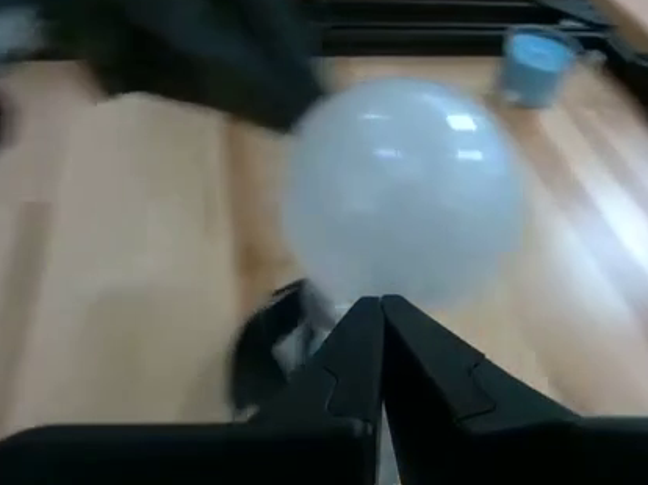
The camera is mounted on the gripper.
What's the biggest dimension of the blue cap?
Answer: 0.064 metres
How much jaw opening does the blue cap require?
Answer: 0.046 metres
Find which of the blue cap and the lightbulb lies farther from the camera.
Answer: The blue cap
